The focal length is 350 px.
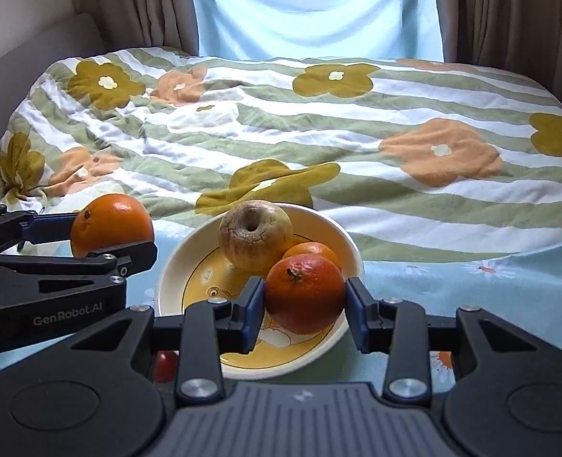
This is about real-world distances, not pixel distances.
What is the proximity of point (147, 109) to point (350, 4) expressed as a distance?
93.2 centimetres

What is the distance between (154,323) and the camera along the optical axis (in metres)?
0.093

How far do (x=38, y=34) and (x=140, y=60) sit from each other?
0.561 metres

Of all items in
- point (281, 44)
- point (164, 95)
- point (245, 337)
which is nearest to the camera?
point (245, 337)

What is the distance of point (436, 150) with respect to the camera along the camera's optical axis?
0.744 meters

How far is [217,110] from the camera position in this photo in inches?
40.70

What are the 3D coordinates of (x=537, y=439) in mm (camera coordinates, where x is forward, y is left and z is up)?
(37, -39, -34)

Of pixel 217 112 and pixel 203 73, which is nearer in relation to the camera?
pixel 217 112

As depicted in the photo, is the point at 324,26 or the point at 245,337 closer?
the point at 245,337

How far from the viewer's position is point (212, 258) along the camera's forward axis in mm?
388

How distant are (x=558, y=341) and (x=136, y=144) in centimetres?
111.4

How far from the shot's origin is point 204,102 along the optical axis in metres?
1.106

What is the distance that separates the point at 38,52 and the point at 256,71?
98.1 cm

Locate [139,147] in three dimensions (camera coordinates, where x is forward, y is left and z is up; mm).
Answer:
(1006, 434, 241)

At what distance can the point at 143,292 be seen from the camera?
380mm

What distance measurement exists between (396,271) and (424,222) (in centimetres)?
30.9

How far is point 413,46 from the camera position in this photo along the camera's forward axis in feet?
4.308

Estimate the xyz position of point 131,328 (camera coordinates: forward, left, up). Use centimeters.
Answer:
(8.3, 3.8, -2.6)

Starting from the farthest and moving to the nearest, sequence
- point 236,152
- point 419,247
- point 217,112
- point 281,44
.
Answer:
1. point 281,44
2. point 217,112
3. point 236,152
4. point 419,247

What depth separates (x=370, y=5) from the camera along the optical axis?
1.237 meters

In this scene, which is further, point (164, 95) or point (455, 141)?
point (164, 95)

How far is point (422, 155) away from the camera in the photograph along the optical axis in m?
0.742

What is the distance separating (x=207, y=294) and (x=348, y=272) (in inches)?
5.69
